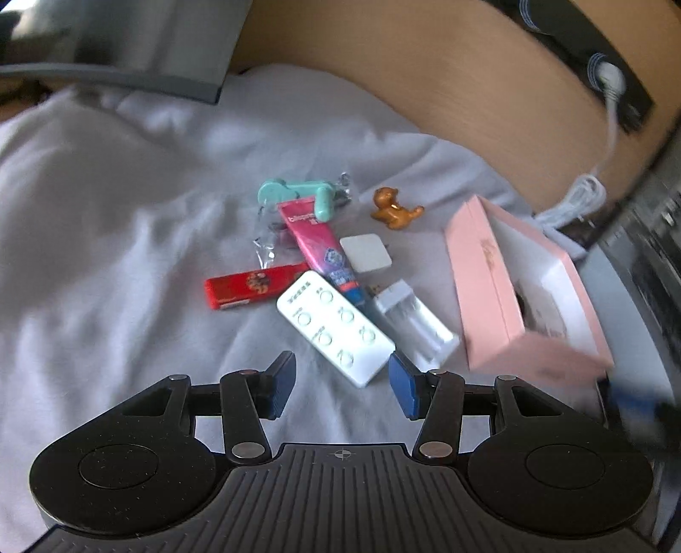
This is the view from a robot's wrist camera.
### i need the depth for point (219, 291)
I need it in centimeters. Format: JSON
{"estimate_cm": 20.1}

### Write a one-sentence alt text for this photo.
A black two-fingered gripper reaches toward a cluster of small items on a grey cloth, with an open pink box to the right.

### what depth is the grey cloth @ (106, 264) at
I need it in centimeters. Format: JSON
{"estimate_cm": 17.9}

### distance camera the pink tube @ (319, 251)
I need it in centimeters. Format: JSON
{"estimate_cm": 24.2}

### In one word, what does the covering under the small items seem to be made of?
Fabric

### Say the depth of the white remote @ (334, 328). I need it in centimeters. Format: JSON
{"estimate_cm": 21.5}

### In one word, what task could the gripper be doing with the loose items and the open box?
Tidying

